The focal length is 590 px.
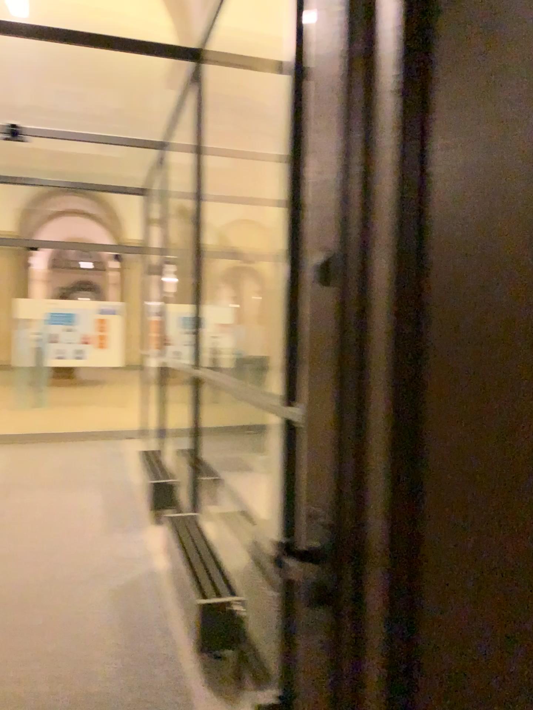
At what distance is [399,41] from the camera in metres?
0.72

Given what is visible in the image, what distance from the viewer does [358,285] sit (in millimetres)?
807

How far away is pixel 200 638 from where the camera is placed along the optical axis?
8.29 ft

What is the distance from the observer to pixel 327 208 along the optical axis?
35.0 inches

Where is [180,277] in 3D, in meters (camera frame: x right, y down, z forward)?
(-0.56, -0.46, 3.94)

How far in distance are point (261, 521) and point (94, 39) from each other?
3107mm

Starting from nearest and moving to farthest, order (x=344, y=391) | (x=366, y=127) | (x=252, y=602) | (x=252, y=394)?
(x=366, y=127) < (x=344, y=391) < (x=252, y=394) < (x=252, y=602)

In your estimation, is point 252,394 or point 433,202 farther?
point 252,394

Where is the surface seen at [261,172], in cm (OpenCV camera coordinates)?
(-3, -100, 337)

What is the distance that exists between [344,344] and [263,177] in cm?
269

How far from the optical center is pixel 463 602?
62 centimetres

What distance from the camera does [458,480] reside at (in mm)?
631

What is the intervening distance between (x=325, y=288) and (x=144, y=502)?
3888 millimetres

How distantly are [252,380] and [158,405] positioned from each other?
177cm

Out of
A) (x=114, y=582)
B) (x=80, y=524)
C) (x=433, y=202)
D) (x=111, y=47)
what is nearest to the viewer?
(x=433, y=202)

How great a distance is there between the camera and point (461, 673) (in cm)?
62

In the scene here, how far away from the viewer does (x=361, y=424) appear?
2.64 ft

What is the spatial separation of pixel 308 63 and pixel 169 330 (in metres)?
3.20

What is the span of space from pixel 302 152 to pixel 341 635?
75 centimetres

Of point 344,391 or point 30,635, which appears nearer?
point 344,391

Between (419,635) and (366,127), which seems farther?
(366,127)

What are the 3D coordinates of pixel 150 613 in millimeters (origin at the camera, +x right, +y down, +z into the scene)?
(-559, 1287, 2865)

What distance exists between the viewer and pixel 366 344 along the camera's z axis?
796 mm
